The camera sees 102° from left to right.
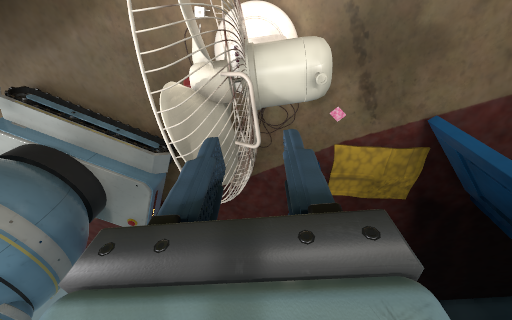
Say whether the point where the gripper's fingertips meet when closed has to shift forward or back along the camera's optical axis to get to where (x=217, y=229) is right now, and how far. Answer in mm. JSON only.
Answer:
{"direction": "back", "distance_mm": 88}

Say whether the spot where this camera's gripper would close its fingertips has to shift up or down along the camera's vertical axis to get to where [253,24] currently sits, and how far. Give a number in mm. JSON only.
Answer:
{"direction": "up", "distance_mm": 401}

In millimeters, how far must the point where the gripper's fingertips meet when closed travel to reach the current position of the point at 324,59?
242

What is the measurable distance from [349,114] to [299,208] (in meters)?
0.804

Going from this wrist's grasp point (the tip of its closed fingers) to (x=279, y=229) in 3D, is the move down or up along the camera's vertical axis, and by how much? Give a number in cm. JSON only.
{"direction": "down", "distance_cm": 2.8}

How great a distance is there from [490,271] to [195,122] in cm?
182.3

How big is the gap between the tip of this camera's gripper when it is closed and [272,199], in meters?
0.945

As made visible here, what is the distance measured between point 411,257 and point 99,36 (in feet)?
3.318

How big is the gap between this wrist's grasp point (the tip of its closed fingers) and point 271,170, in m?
0.822

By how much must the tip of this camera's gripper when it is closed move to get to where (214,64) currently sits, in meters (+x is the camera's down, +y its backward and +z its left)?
(-0.153, -0.196, 0.068)

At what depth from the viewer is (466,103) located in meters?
0.721

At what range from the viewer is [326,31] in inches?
25.66

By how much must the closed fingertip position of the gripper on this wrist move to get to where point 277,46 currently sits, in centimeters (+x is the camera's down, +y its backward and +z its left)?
(-16.9, -16.9, -3.6)

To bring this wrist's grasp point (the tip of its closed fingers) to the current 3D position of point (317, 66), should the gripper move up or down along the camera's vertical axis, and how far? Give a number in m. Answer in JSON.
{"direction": "up", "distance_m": 0.135}

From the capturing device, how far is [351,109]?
2.545 ft

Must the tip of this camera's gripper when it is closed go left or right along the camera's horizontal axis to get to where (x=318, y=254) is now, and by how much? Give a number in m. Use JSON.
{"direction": "right", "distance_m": 0.019}

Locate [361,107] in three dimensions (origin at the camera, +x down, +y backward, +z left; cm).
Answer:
(-19.4, -76.8, -39.0)

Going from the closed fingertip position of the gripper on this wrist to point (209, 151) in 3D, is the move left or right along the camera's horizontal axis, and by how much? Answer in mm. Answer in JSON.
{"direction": "left", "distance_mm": 27}

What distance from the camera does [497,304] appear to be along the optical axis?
1297mm

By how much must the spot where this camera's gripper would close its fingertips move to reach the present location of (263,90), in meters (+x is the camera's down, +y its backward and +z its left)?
(-0.105, -0.182, -0.014)
